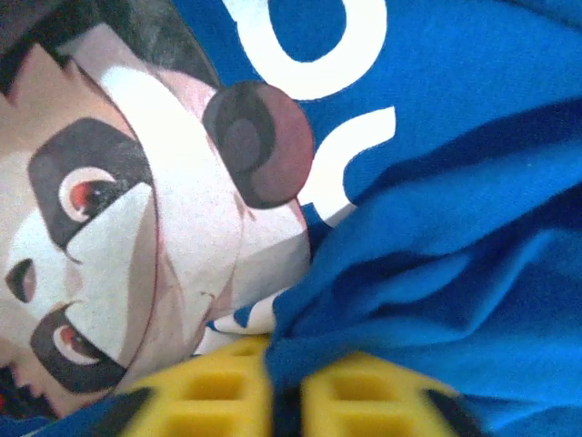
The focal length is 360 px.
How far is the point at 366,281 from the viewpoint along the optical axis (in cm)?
8.5

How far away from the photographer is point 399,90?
3.16 inches

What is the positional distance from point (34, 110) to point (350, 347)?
0.086 m

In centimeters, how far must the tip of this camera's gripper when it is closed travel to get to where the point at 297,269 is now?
2.3

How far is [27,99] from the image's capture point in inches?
3.04

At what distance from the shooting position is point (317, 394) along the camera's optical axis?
0.063 meters

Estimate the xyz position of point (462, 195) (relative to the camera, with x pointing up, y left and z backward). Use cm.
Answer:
(0.6, -3.9, -7.9)

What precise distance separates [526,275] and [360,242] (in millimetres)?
40

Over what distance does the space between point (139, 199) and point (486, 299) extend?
0.082 meters

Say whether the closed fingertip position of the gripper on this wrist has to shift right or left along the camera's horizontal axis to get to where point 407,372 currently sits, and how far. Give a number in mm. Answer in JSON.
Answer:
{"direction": "right", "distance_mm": 24}

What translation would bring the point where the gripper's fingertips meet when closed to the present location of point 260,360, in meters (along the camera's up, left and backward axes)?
(0.005, 0.006, 0.018)

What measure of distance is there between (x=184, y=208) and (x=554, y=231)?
0.085 m

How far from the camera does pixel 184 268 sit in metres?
0.085

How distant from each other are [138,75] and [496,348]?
0.333 feet

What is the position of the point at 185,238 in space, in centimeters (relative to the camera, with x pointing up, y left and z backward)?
(-0.4, 2.3, -8.4)

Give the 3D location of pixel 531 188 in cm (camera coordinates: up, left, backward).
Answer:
(0.7, -5.3, -7.7)

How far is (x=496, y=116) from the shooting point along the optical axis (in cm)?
8.2

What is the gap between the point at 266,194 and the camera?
85 mm

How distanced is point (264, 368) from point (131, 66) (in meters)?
0.070

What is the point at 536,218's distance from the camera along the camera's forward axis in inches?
3.20

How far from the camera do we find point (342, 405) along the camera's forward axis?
6.0 cm
